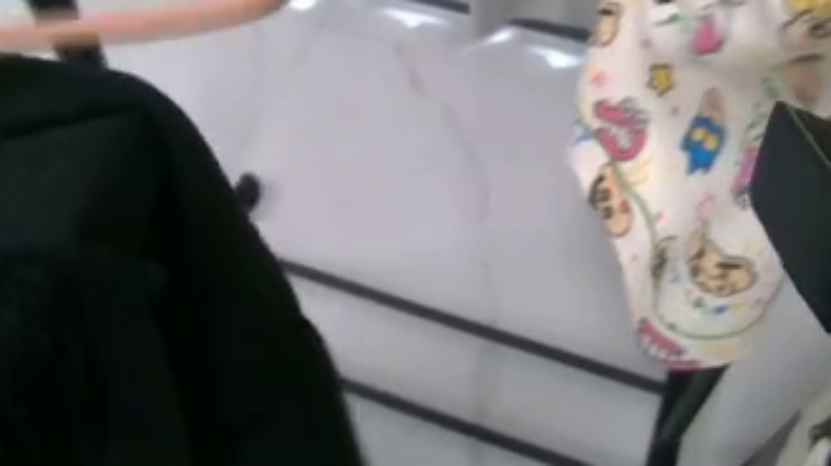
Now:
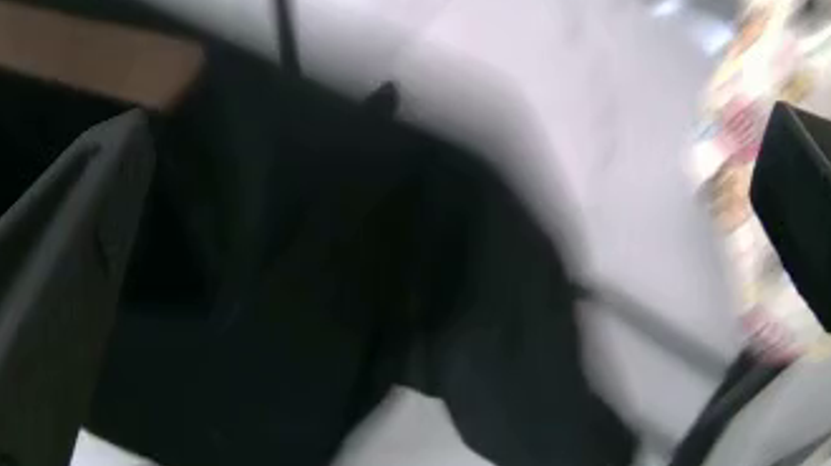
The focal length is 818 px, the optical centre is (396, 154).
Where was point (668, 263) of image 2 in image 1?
[573, 295]
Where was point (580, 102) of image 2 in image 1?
[441, 157]
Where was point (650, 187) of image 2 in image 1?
[534, 224]
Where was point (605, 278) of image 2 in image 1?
[517, 328]
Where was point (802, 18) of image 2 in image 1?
[657, 1]
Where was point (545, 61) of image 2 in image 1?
[395, 126]
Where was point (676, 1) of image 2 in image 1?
[504, 37]
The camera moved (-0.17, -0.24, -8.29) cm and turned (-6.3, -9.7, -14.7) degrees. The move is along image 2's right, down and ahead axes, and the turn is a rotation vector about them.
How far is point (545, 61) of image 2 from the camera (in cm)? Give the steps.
Match in image 1: (395, 126)
Lens distortion: small
Corrected for the turn = (395, 126) rotated by (6.3, 9.7, 14.7) degrees = (553, 54)
Shift in x = 553 - 545 = 8 px, too small to triangulate
Estimated depth ≈ 148.7 cm
